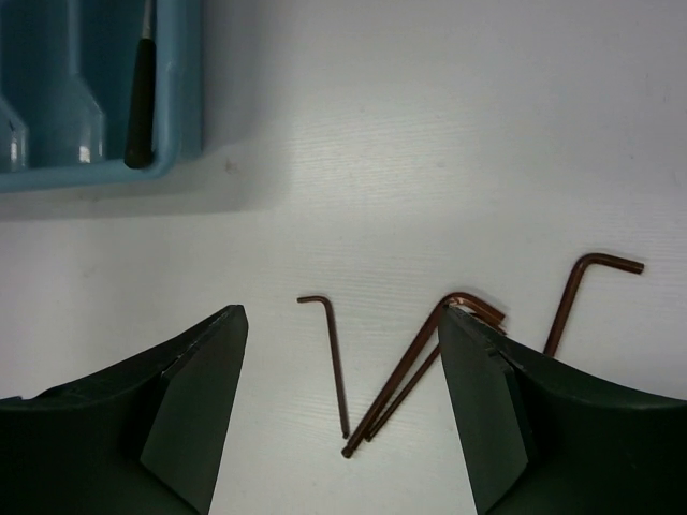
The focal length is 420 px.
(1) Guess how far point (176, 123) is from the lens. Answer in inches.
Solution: Approximately 12.6in
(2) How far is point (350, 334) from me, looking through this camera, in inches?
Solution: Approximately 14.2in
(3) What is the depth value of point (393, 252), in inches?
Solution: Approximately 13.6in
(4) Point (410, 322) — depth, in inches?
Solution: Approximately 13.4in
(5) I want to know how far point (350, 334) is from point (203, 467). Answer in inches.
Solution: Approximately 10.1in
